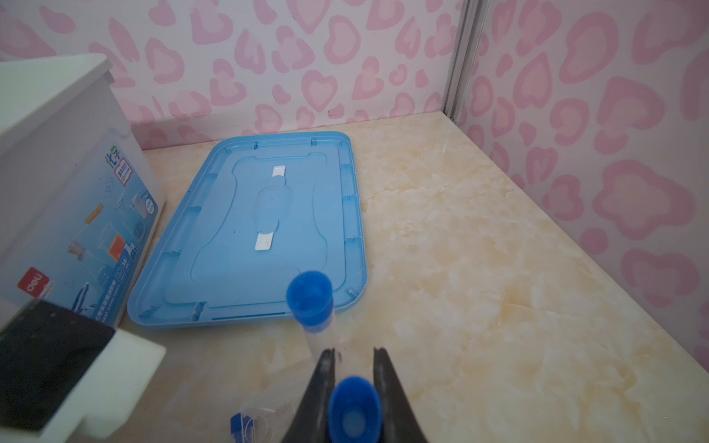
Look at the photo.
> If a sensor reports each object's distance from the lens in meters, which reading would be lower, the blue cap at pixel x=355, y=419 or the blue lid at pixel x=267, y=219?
the blue cap
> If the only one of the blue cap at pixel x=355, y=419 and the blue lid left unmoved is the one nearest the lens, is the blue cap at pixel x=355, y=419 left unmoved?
yes
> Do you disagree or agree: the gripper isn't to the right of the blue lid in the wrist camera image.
disagree
